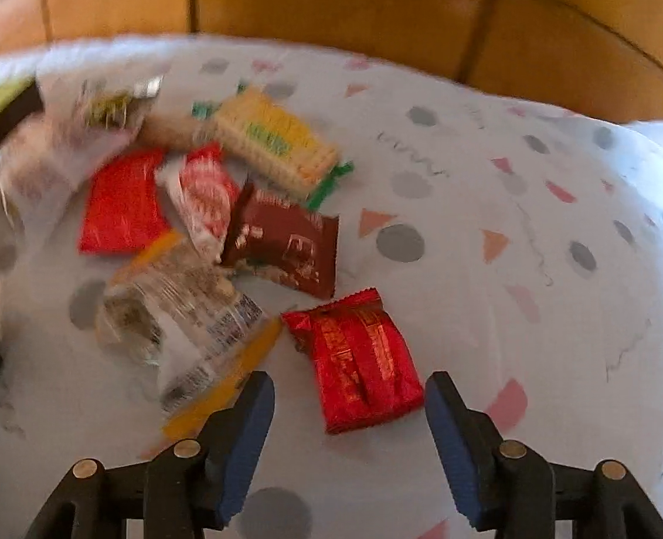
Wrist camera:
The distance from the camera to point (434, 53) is 374mm.
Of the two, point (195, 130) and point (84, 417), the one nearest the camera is point (84, 417).
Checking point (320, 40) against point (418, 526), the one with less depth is point (418, 526).
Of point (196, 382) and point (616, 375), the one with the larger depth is point (616, 375).
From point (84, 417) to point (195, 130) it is 202mm.
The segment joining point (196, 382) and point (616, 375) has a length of 248mm.
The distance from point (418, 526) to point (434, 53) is 463mm.
